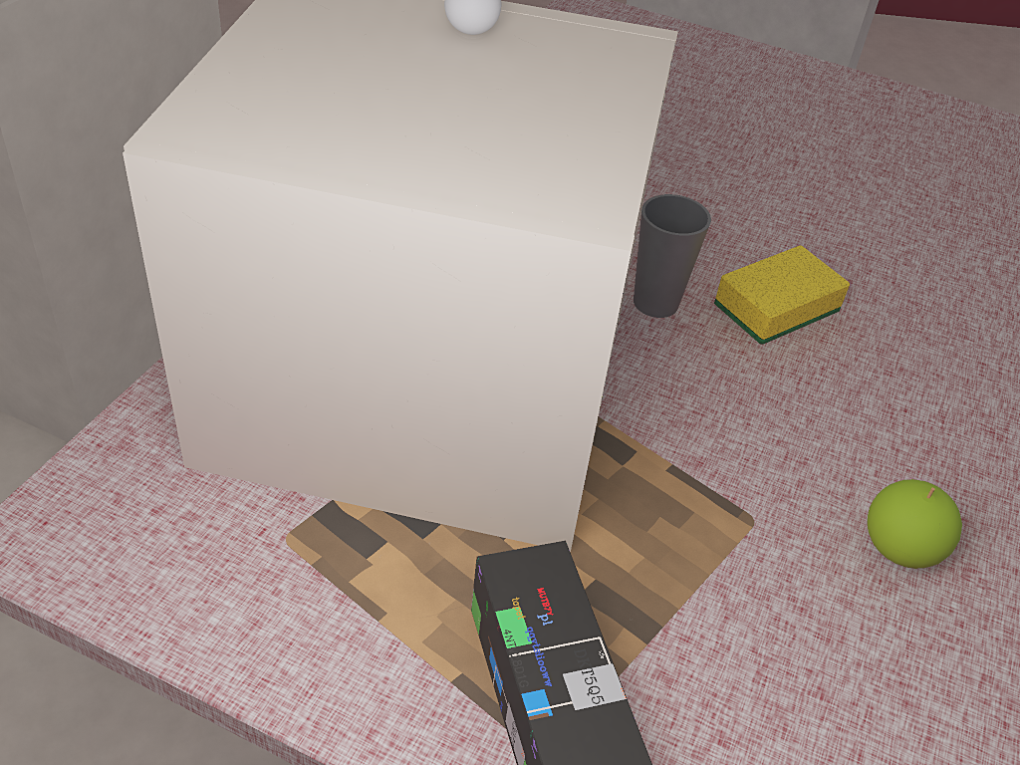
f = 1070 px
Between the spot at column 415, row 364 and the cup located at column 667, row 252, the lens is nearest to the spot at column 415, row 364.
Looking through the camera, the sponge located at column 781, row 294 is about 1036 millimetres away.
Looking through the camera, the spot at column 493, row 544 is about 838 millimetres away.
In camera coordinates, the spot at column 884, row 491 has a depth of 847 millimetres.
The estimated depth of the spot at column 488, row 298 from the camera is 680 millimetres.
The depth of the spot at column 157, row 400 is 918 millimetres.
